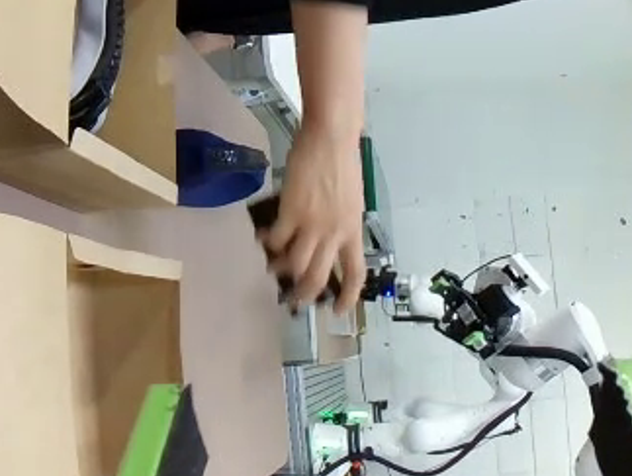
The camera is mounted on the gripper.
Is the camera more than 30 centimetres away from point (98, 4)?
yes
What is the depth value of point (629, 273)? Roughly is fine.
approx. 299 centimetres
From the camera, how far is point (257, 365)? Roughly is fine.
approx. 106 centimetres
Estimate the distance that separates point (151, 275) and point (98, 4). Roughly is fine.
approx. 20 centimetres
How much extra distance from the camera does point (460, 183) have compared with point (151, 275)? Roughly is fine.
approx. 269 centimetres
